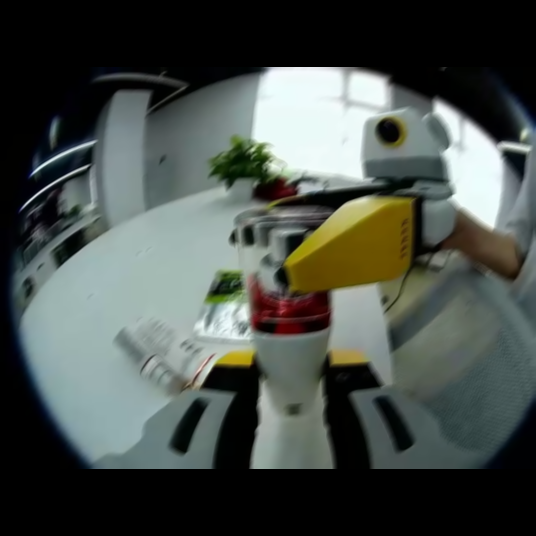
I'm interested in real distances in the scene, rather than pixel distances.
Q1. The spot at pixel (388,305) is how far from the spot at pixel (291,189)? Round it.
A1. approx. 1.2 metres

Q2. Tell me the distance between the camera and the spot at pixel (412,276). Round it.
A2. approx. 1.8 metres

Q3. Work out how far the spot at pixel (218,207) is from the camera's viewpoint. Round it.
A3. approx. 0.8 metres

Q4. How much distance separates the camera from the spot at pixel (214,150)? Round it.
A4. approx. 1.8 metres

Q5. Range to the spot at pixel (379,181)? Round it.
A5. approx. 0.1 metres

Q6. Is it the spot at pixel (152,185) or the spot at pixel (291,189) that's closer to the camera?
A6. the spot at pixel (291,189)

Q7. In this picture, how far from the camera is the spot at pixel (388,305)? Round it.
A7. approx. 1.4 metres

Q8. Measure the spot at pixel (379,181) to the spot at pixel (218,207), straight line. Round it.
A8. approx. 0.8 metres

